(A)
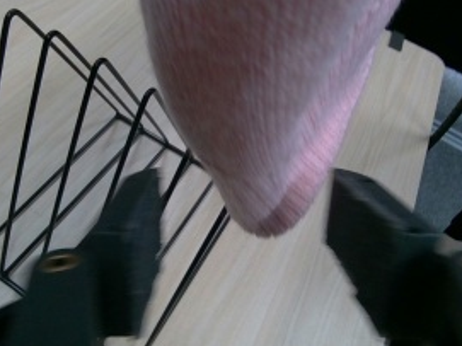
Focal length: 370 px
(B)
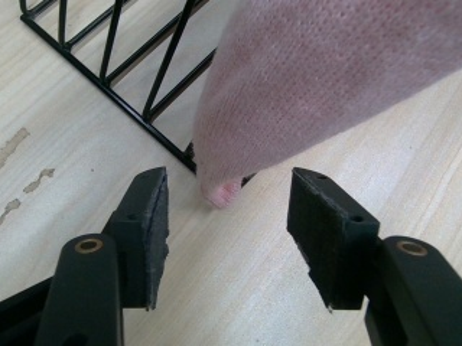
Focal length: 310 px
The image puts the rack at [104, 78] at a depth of 171 mm.
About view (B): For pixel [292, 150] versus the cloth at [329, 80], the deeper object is pixel [292, 150].
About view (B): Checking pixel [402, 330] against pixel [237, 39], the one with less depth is pixel [402, 330].
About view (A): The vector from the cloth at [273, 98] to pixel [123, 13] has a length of 465 mm.
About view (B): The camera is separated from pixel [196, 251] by 167 mm.
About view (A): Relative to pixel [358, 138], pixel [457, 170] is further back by 917 mm.
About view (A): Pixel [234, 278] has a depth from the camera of 332 mm.
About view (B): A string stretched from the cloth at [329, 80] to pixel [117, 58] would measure 148 mm.
